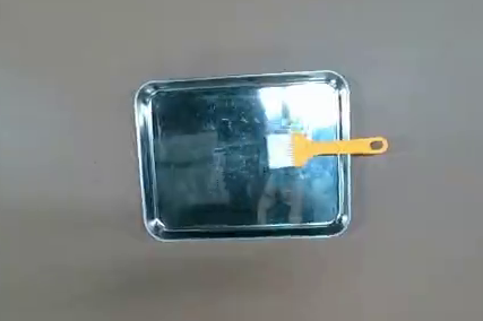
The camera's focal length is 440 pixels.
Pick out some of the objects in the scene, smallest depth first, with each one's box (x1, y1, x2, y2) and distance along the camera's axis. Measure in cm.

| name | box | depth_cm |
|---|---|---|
| orange brush | [267, 132, 388, 170] | 55.6 |
| silver metal tray | [133, 71, 351, 240] | 57.4 |

